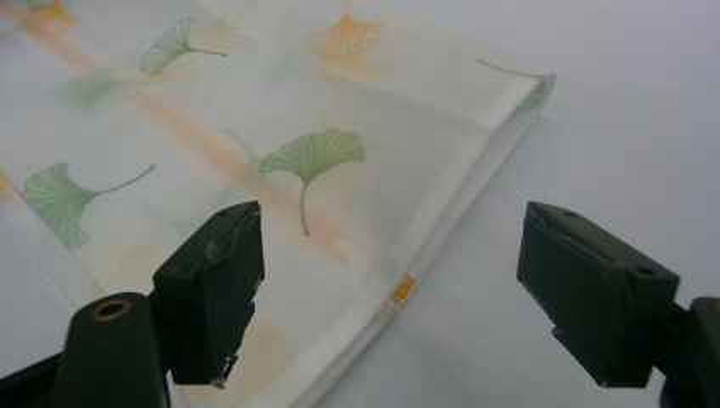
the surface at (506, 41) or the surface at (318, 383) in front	the surface at (318, 383)
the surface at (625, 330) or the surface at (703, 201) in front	the surface at (625, 330)
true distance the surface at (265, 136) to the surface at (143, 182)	7.0 cm
